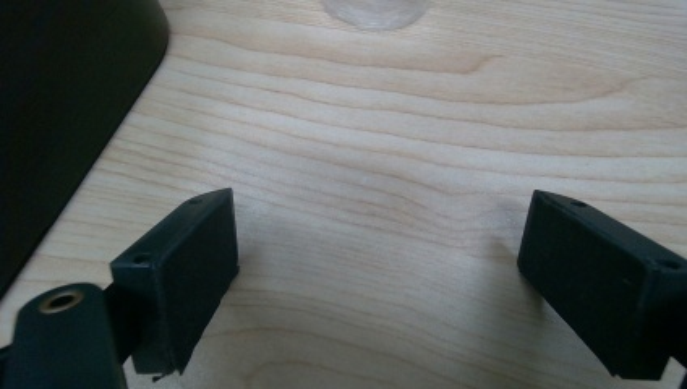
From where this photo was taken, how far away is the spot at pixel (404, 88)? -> 13.1 centimeters.
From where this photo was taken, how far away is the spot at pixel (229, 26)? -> 14.8 centimeters.
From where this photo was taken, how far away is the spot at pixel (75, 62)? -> 10.2 centimeters.
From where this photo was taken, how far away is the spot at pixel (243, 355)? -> 8.9 centimeters.
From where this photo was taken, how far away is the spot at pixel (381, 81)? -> 13.2 centimeters.
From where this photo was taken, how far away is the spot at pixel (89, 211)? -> 10.9 centimeters.
